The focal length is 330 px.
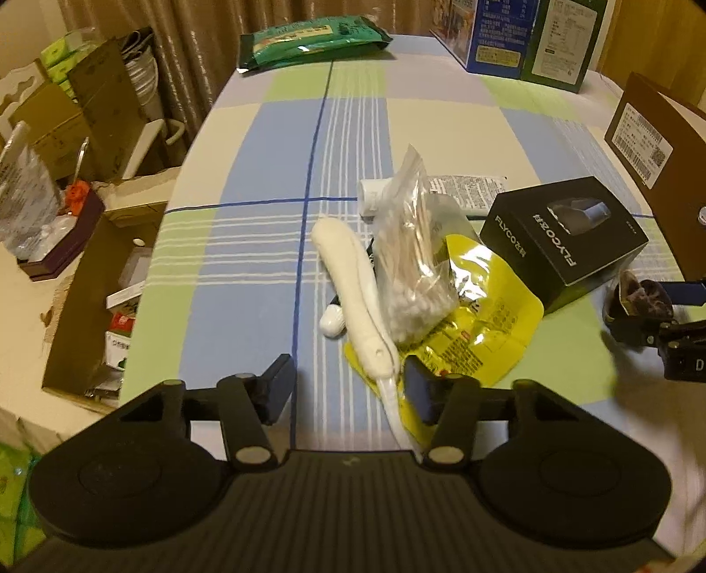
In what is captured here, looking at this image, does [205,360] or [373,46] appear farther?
[373,46]

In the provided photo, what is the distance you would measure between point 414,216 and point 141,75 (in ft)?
4.36

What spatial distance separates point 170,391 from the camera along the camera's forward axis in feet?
0.27

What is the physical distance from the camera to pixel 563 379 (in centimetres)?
17.5

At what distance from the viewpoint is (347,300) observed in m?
0.18

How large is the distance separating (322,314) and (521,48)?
478 millimetres

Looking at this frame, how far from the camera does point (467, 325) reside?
16.9 cm

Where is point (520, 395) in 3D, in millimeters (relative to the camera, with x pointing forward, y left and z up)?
(81, -47, -31)

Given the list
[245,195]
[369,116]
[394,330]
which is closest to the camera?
[394,330]

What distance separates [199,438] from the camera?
15.7cm

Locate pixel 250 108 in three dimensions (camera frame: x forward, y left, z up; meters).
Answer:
(0.331, 0.120, 0.208)

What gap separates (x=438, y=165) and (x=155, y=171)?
3.805 ft

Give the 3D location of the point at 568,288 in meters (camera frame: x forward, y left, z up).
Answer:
(0.165, -0.128, -0.001)

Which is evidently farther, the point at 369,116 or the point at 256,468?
the point at 369,116

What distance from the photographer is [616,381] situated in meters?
0.17

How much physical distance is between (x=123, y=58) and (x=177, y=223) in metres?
1.14

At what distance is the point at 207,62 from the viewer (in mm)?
1086

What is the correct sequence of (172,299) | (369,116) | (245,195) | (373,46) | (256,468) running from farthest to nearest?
(373,46) > (369,116) > (245,195) > (172,299) > (256,468)

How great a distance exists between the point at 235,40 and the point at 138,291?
46.51 inches

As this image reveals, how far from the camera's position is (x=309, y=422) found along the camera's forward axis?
167mm

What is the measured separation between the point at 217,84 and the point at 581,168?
4.838ft

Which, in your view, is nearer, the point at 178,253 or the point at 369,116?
the point at 178,253

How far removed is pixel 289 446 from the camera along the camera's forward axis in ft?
0.53
